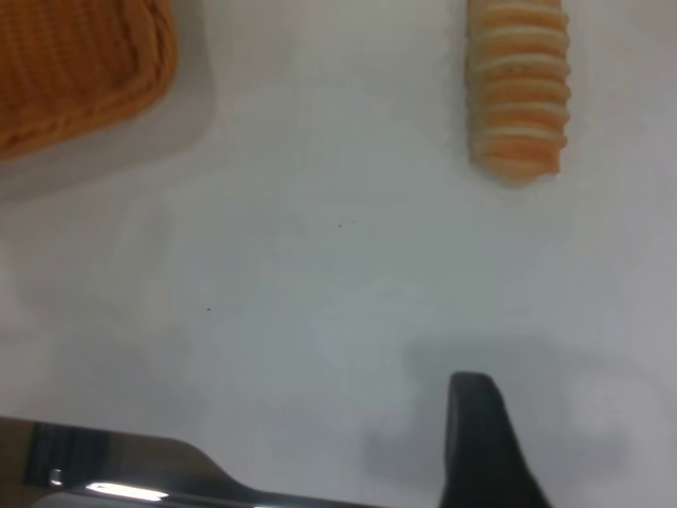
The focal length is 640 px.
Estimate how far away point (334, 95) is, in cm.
44.3
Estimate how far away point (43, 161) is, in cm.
44.9
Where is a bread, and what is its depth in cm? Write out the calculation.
Pixel: (518, 69)
Opposite edges: (469, 90), (569, 90)
Size in pixels = 569 - 469 = 100 px
Real size ≈ 6.1 cm
Distance from the camera = focal length * real size / size in pixels = 640 * 6.1 / 100 = 39.0 cm
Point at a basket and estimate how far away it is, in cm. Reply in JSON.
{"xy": [86, 64], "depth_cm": 44.6}
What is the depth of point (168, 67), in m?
0.41
